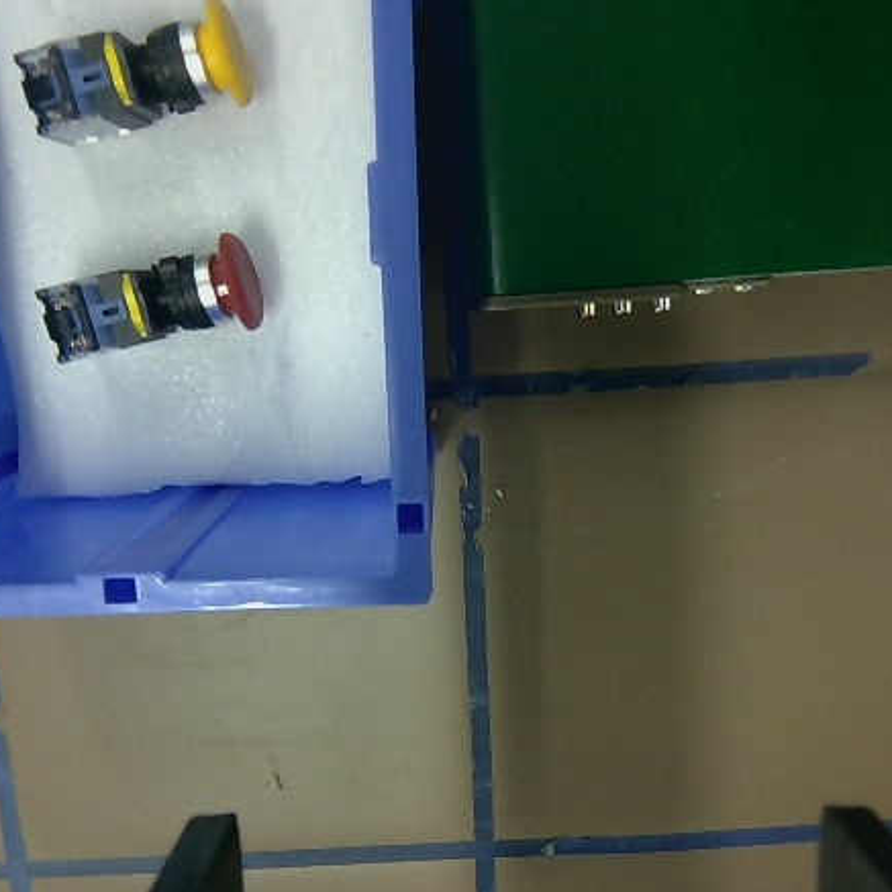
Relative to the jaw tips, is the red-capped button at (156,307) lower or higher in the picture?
higher
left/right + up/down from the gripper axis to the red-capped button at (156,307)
13 centimeters left; 11 centimeters up
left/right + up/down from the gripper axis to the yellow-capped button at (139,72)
13 centimeters left; 19 centimeters up
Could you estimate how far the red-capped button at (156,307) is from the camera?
36 centimeters
